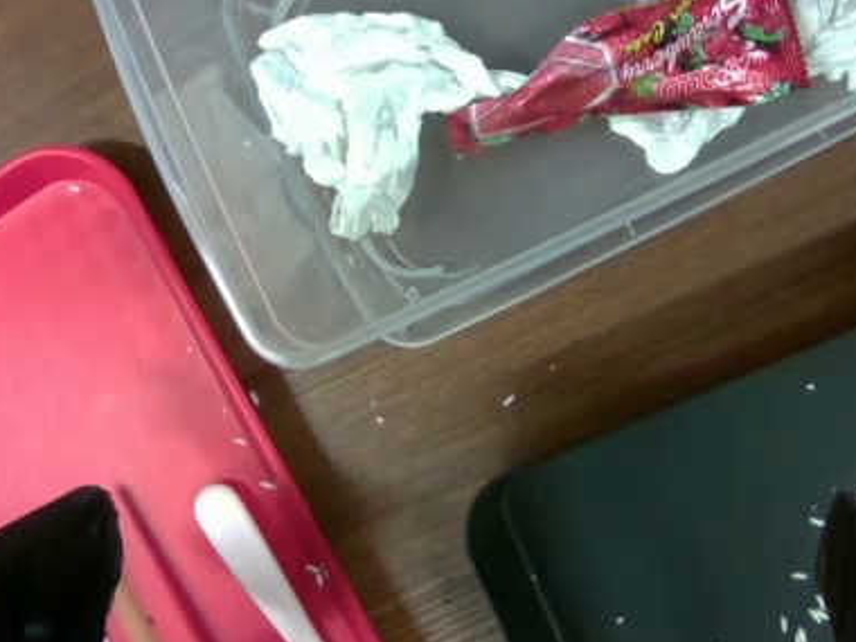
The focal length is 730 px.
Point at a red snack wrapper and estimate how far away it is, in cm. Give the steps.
Pixel: (697, 48)
Endpoints: (451, 128), (789, 15)
Size in the image = √((789 − 451)² + (128 − 15)²) = 356 px
True size ≈ 13.2 cm
Distance from the camera = focal length × true size / size in the image = 730 × 13.2 / 356 = 27.1 cm
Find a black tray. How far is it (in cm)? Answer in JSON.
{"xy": [643, 539], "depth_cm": 29.9}
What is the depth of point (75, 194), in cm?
34.4
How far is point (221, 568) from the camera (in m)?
0.326
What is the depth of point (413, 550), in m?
0.314
